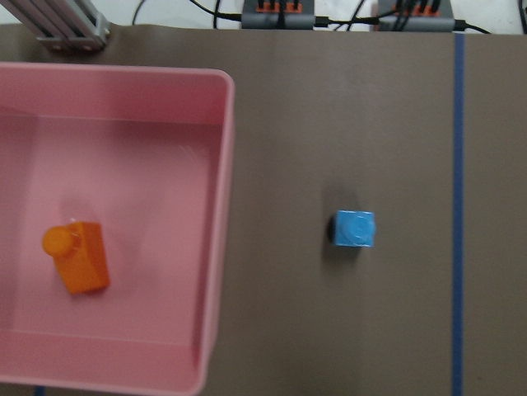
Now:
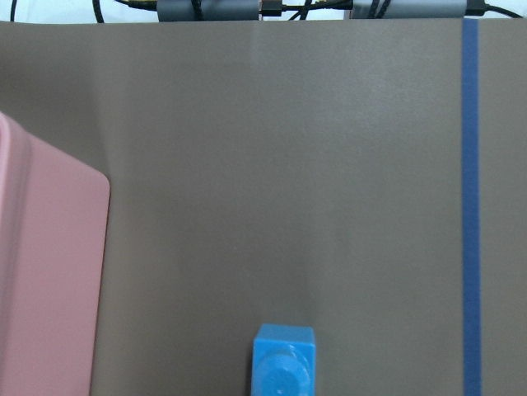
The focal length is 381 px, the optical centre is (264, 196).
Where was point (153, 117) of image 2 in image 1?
[257, 90]
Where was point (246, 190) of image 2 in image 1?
[320, 137]
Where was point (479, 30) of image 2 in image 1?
[465, 40]
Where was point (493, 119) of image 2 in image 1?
[473, 94]
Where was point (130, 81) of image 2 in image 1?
[240, 66]
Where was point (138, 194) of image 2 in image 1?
[249, 139]
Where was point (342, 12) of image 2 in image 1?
[368, 26]
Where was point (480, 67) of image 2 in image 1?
[465, 63]
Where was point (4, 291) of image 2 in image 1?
[221, 169]
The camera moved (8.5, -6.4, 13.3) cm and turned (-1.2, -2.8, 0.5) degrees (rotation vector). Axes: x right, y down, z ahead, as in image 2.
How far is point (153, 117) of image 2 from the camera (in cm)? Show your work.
Match in image 1: (257, 90)
Lens distortion: small
Corrected for the turn = (257, 90) rotated by (1.2, 2.8, -0.5) degrees = (275, 81)
Disparity in x = 275 - 153 = 122 px
Pixels from centre = 275 - 264 = 11 px
Depth = (focal length * move right - pixels from centre * move ahead) / disparity = (381 * 8.5 - 11 * 13.3) / 122 = (3238.5 - 146.3) / 122 = 3092.2 / 122 = 25.3 cm
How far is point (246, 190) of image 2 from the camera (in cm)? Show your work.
Match in image 1: (320, 137)
Lens distortion: small
Corrected for the turn = (320, 137) rotated by (1.2, 2.8, -0.5) degrees = (339, 128)
Disparity in x = 339 - 246 = 93 px
Pixels from centre = 339 - 264 = 75 px
Depth = (focal length * move right - pixels from centre * move ahead) / disparity = (381 * 8.5 - 75 * 13.3) / 93 = (3238.5 - 997.5) / 93 = 2241 / 93 = 24.1 cm
